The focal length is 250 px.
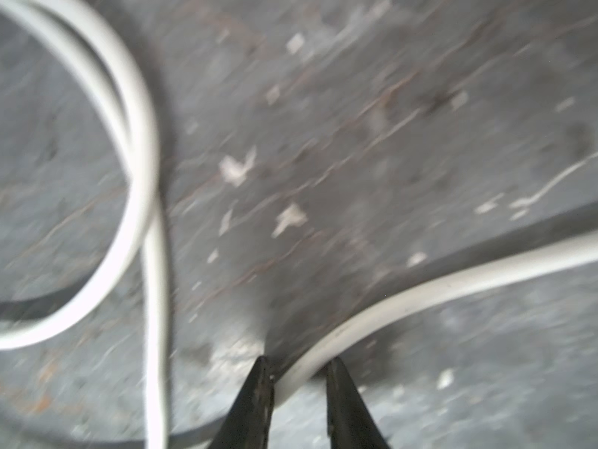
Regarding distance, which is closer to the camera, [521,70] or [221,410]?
[521,70]

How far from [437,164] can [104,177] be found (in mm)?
116

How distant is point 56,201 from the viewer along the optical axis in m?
0.094

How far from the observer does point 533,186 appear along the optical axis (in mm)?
80

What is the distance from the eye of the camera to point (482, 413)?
0.094m

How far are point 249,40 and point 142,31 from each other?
0.116ft

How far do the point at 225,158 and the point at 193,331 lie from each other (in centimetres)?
6.3

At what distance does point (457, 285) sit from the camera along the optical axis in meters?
0.086

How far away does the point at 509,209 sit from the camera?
8.2cm

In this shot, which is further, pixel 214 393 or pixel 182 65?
pixel 214 393

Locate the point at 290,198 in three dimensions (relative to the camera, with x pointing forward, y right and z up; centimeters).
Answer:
(8.7, -0.3, 0.8)

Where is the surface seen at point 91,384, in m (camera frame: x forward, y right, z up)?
(0.106, -0.088, -0.063)

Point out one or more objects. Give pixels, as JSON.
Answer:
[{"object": "white cable", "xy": [461, 280]}]

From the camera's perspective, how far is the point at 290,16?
78 mm

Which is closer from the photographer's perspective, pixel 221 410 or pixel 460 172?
pixel 460 172

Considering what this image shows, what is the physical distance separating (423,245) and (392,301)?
0.021 metres

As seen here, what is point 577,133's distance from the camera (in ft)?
0.252

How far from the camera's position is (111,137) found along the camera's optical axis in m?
0.088
